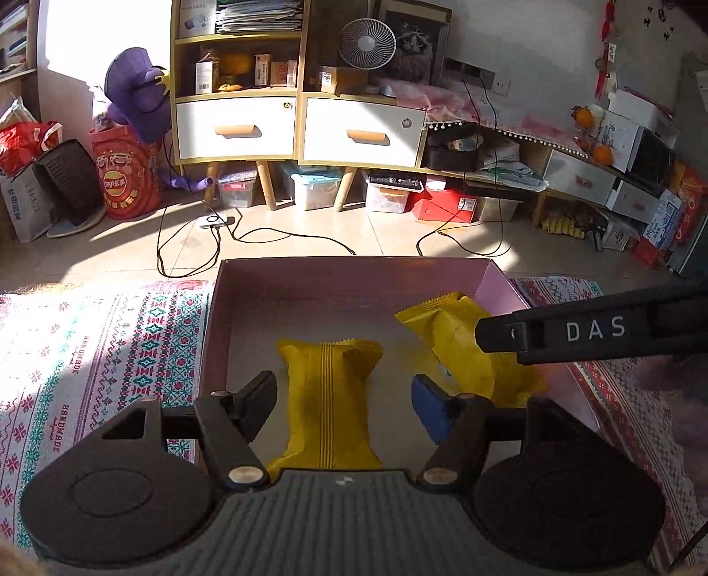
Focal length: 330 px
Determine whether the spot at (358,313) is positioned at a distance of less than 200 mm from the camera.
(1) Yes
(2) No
(2) No
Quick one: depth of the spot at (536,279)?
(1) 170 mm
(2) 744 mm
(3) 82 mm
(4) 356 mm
(4) 356 mm
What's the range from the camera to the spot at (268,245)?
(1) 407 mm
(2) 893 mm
(2) 893 mm
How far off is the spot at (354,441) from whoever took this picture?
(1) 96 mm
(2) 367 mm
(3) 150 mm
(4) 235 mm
(3) 150 mm
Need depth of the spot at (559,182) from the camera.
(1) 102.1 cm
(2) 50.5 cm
(1) 102.1 cm
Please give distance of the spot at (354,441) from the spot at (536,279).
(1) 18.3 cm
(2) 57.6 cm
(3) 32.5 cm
(3) 32.5 cm
